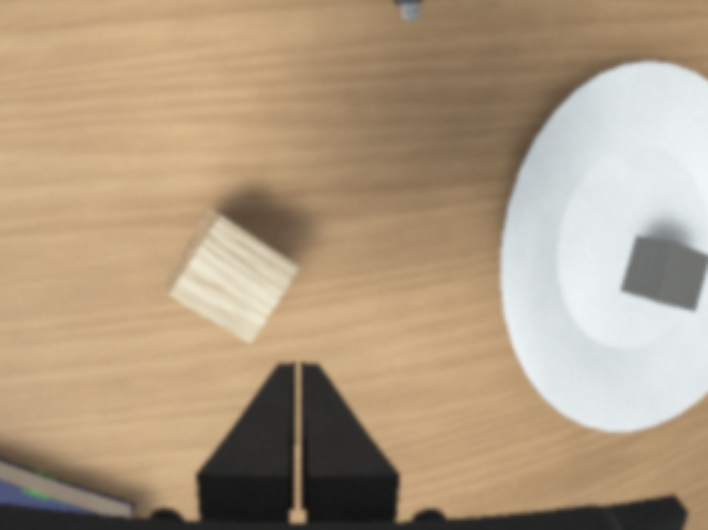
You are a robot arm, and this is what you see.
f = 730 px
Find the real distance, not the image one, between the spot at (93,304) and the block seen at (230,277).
Roughly 0.061 m in a straight line.
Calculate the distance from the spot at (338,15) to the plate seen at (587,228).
Approximately 0.151 m.
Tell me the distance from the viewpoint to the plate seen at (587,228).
I'd estimate 0.330 m.
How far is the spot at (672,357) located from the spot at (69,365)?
It's about 0.285 m.
